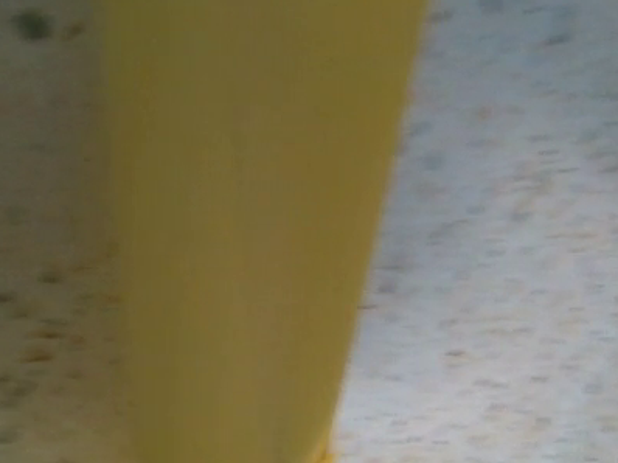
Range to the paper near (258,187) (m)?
approximately 0.100 m
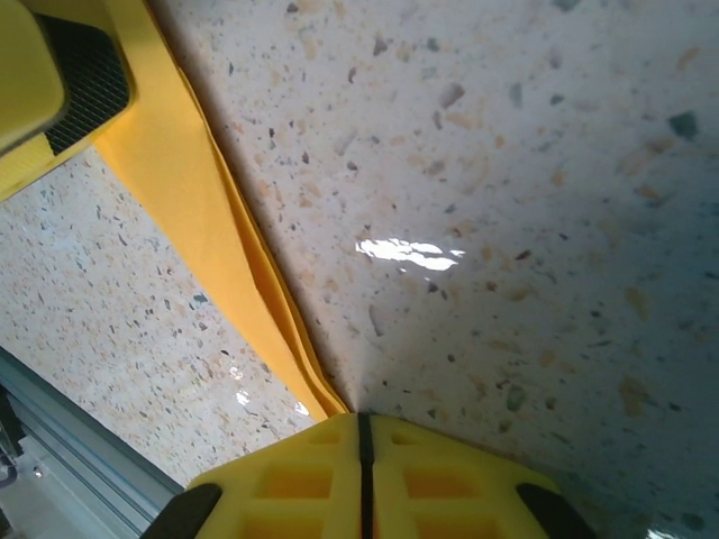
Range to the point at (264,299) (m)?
approximately 0.094 m
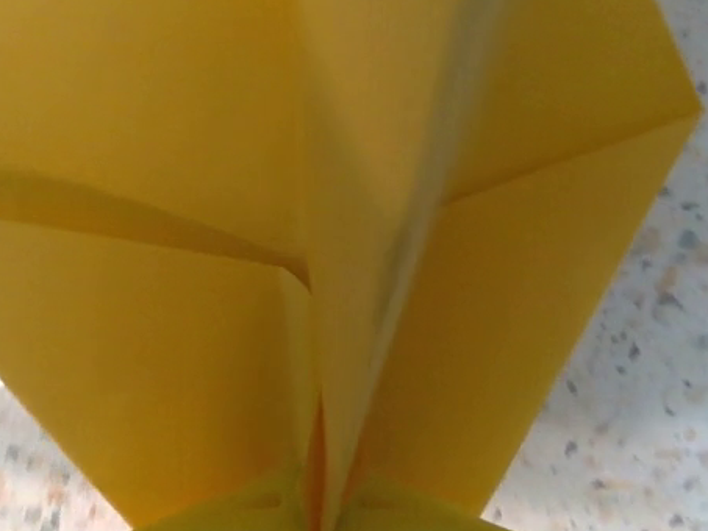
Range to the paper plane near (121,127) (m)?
approximately 0.077 m
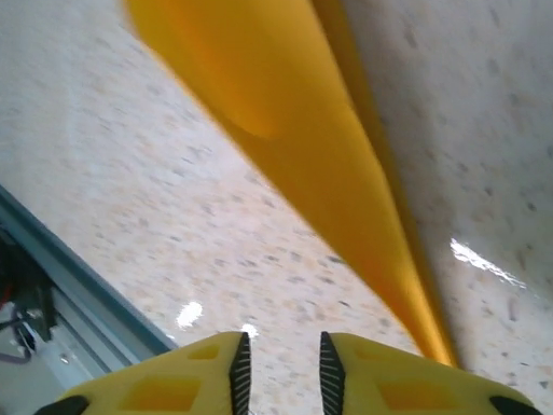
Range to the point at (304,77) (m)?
approximately 0.131 m
